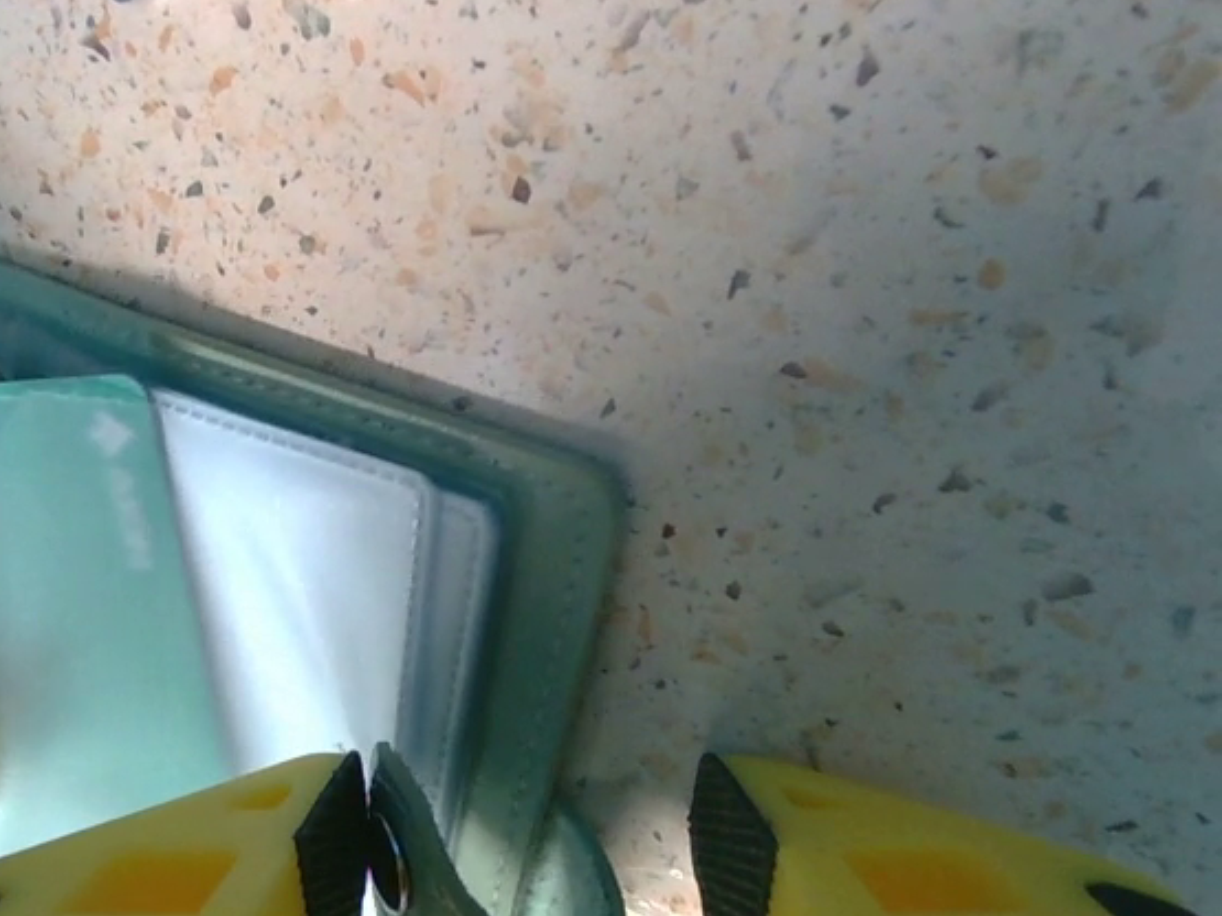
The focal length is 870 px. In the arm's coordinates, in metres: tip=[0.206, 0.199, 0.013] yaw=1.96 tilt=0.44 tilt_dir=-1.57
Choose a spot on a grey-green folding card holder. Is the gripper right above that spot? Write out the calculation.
Grey-green folding card holder: at (533, 868)
Going straight down, the gripper lands at: (551, 768)
Error right in the image: about -0.003 m
Error up in the image: about -0.016 m
Image right, in the arm's axes = (cos(yaw), sin(yaw)) = (cos(1.96), sin(1.96)) = (-0.379, 0.925)
Image up, in the arm's axes = (-sin(yaw), cos(yaw)) = (-0.925, -0.379)
Move = error right * image right + error up * image up = -0.003 * (-0.379, 0.925) + (-0.016) * (-0.925, -0.379) = (0.016, 0.003) m
New position = tip + move = (0.206, 0.199) + (0.016, 0.003) = (0.222, 0.202) m
Distance to move = sqrt(0.016^2 + 0.003^2) = 0.016 m
Lined up (within 0.02 m)? 0.016 < 0.02, so yes
